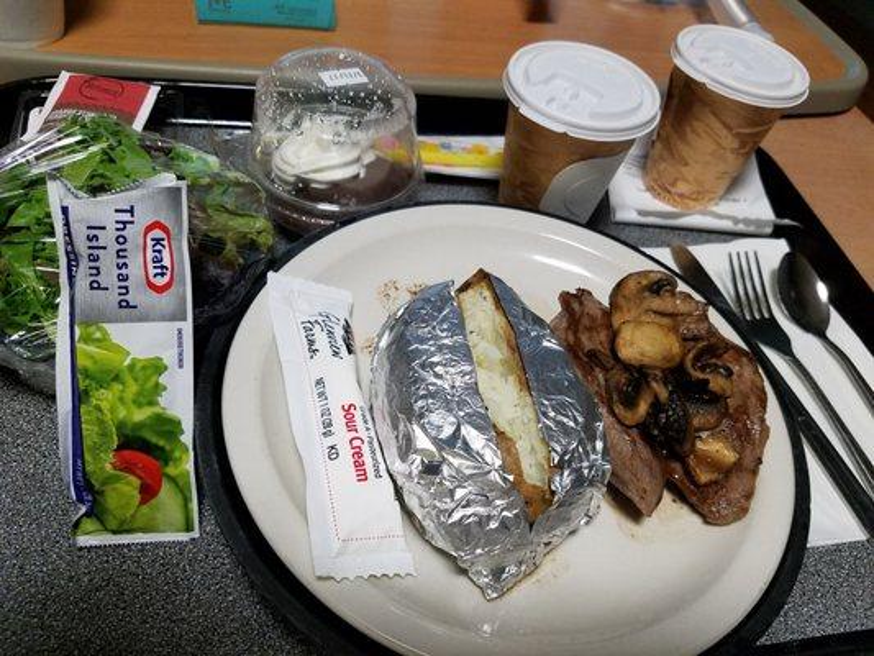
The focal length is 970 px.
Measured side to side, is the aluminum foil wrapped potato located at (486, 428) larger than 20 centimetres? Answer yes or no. No
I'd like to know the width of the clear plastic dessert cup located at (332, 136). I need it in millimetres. Approx. 89 millimetres
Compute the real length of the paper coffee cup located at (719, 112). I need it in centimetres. Approx. 9.6 centimetres
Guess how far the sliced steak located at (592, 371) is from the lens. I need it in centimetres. Approx. 40.7 centimetres
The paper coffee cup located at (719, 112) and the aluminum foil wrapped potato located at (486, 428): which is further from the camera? The paper coffee cup
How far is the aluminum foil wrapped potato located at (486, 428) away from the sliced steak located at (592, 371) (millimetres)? Approx. 73 millimetres
